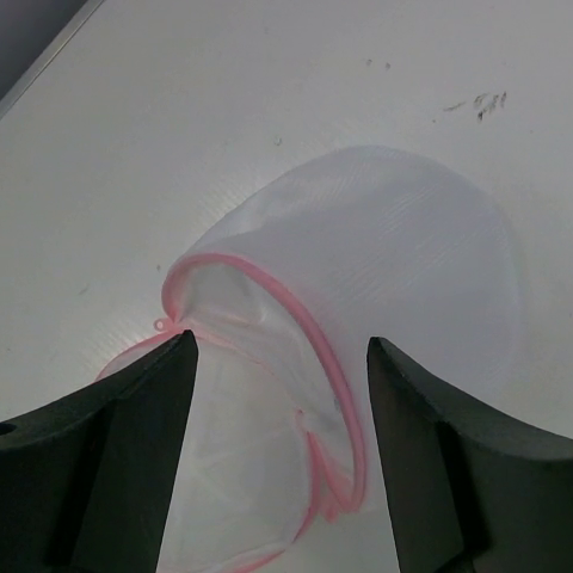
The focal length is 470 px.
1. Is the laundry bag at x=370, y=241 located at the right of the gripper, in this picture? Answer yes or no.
Yes
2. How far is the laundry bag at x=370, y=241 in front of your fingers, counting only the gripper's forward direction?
0.140 m
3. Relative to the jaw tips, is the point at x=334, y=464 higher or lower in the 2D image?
Lower
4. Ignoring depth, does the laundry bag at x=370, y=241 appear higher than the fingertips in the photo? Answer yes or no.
Yes
